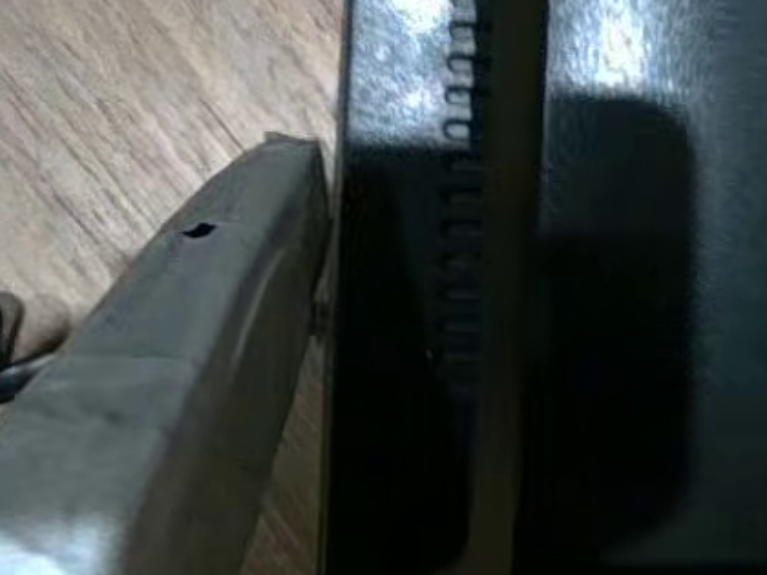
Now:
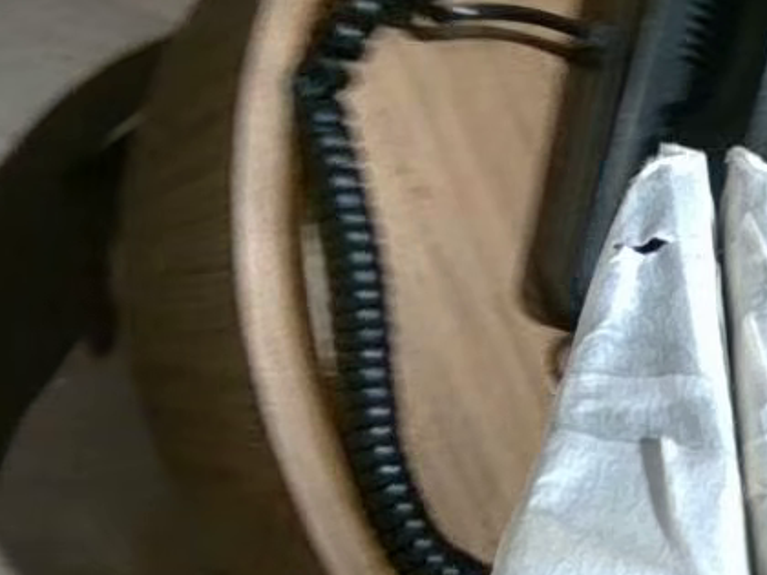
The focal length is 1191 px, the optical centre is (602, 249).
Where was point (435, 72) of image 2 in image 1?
hidden
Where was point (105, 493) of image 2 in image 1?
hidden
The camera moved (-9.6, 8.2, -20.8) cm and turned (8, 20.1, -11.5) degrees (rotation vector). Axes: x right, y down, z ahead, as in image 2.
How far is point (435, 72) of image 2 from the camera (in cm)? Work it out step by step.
In image 1: hidden, so can't triangulate
Estimated depth ≈ 34.7 cm
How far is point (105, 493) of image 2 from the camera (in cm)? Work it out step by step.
In image 1: hidden, so can't triangulate
Estimated depth ≈ 85.2 cm
